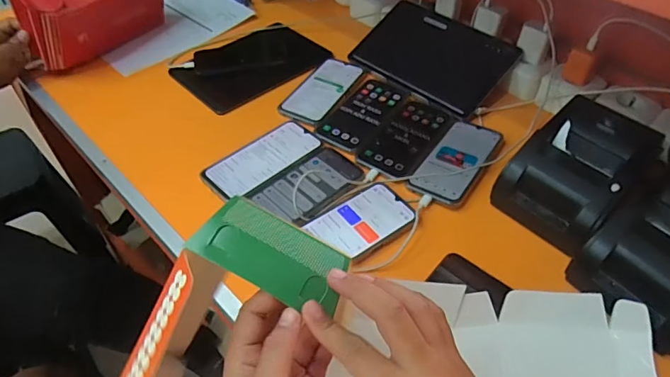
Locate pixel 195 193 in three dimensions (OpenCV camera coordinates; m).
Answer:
(-0.189, 0.007, 0.617)

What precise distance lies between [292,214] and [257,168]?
10.0 cm

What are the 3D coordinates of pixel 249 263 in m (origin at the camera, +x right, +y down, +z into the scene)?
(-0.053, 0.047, 0.286)

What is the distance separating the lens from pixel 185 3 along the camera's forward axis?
96.2 cm

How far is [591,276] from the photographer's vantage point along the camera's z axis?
504 mm

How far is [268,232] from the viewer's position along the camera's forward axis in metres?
0.296

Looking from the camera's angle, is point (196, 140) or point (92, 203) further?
point (92, 203)

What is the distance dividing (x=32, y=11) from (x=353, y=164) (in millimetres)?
543

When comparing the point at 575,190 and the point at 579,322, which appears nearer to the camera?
the point at 579,322

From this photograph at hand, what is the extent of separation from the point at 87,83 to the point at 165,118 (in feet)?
0.566

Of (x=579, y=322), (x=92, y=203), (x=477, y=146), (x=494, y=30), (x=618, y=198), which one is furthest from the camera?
(x=92, y=203)

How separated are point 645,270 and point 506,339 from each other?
16.2 centimetres

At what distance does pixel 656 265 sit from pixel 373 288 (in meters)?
0.362

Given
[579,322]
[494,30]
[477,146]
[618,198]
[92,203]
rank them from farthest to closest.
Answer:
1. [92,203]
2. [494,30]
3. [477,146]
4. [618,198]
5. [579,322]

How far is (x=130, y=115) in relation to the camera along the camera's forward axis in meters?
0.715

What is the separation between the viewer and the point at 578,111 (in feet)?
1.881

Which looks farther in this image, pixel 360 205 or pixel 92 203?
pixel 92 203

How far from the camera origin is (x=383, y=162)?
651 mm

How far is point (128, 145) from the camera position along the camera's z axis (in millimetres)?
670

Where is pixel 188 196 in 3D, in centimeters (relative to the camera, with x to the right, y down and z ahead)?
(-19.6, 1.1, 61.2)

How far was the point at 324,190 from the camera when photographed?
611 millimetres

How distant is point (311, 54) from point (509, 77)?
0.348 metres

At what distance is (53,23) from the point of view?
0.700 metres
